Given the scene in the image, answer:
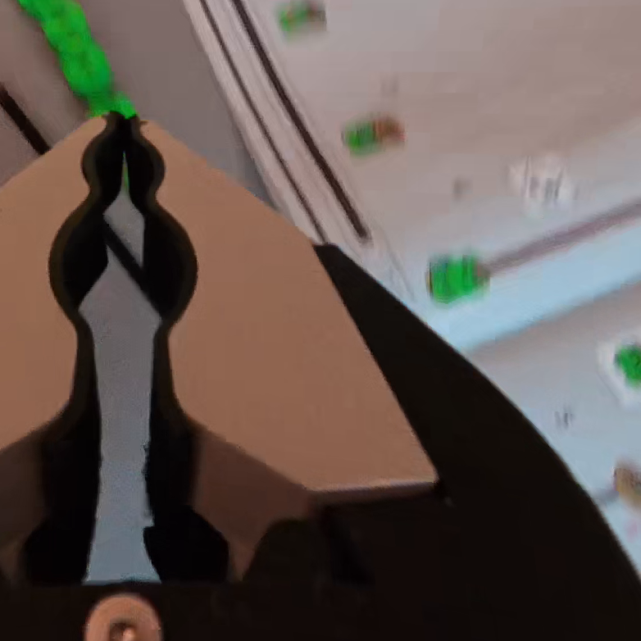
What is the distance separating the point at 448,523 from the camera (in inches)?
2.86

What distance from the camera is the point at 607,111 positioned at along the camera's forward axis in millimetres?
236

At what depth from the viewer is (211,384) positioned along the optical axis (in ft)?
0.255

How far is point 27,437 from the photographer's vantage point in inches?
2.65

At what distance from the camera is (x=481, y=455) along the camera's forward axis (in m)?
0.079

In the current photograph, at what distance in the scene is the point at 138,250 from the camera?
20.9 cm

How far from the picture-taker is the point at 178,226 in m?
0.097

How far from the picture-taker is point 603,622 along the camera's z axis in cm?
7.0

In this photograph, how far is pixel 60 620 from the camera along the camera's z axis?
0.054 meters
